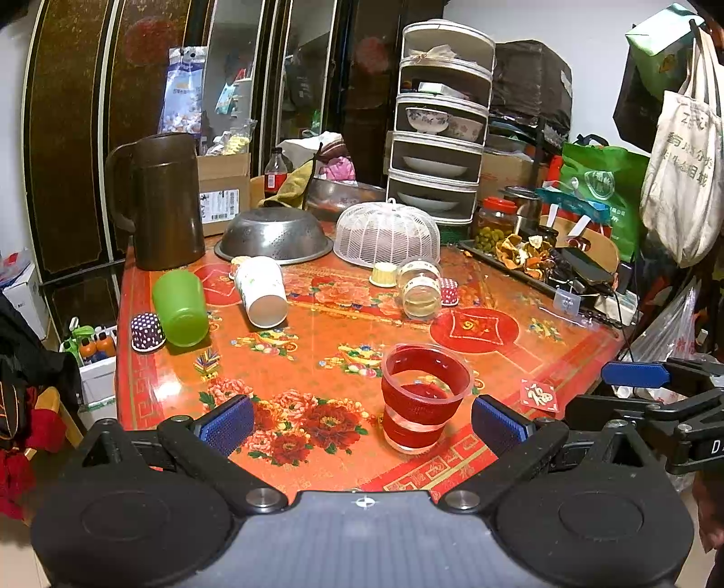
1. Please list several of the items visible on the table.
Cups, metal bowl, mesh cover, pitcher, jars
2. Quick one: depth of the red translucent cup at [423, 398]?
23 cm
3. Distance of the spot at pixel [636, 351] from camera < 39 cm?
nope
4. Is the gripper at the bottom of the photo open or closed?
Open
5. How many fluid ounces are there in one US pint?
There are 16 US fluid ounces in one US pint.
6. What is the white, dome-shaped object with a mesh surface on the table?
It appears to be a mesh food cover.
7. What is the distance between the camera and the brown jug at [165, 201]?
51 cm
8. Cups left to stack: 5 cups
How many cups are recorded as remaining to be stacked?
5 cups
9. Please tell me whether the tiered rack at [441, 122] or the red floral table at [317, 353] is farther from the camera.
the tiered rack
